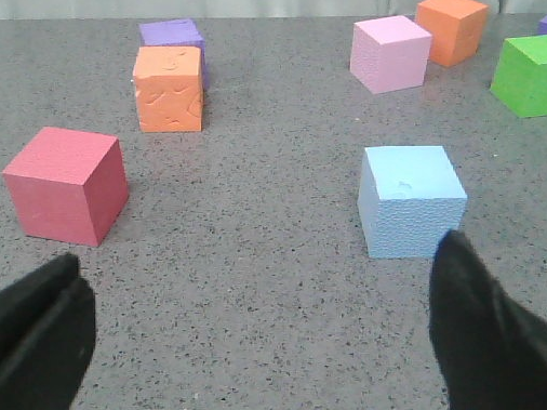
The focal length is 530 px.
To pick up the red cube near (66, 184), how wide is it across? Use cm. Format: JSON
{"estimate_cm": 9}

